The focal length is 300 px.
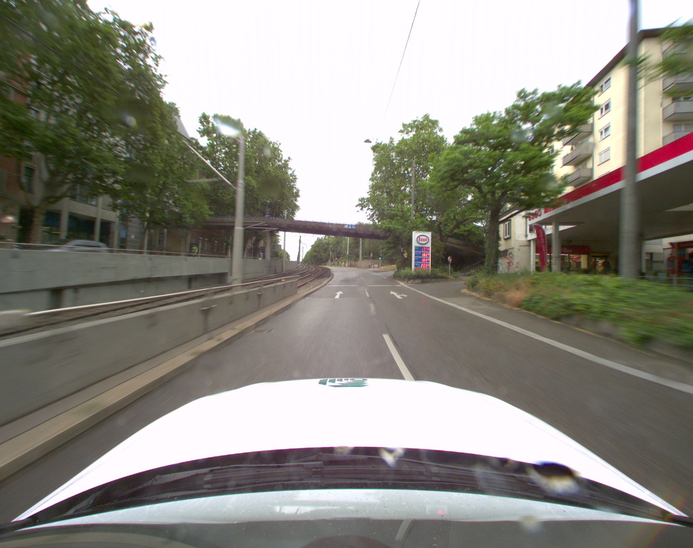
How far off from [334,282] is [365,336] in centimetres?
2253

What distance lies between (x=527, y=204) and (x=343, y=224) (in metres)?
23.8

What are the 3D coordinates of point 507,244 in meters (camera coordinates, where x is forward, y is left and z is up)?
(33.24, -17.56, 3.19)

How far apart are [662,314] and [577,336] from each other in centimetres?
142

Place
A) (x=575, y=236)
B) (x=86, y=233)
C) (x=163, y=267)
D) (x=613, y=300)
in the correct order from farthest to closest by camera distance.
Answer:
(x=86, y=233) → (x=575, y=236) → (x=163, y=267) → (x=613, y=300)

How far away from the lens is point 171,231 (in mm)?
49488

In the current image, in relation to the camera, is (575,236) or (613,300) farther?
(575,236)

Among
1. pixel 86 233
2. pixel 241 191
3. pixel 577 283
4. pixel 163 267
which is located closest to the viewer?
pixel 241 191

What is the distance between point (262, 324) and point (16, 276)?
9.28 m

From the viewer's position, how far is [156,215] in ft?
96.0

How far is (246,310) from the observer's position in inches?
333

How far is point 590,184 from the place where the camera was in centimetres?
1564

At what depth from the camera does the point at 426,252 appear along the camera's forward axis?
2853cm

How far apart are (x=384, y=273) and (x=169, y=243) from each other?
36117 mm

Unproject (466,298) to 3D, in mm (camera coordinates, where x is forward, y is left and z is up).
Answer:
(14453, -5696, -1148)

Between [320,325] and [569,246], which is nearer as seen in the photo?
[320,325]

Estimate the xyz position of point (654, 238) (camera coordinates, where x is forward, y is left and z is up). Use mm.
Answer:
(27589, -27663, 3160)

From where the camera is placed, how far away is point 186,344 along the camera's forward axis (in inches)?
208

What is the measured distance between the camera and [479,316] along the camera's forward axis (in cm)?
950

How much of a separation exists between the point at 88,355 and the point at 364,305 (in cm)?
918

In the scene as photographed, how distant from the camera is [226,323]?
7.14 m

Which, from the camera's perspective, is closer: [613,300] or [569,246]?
[613,300]

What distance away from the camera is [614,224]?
23164mm
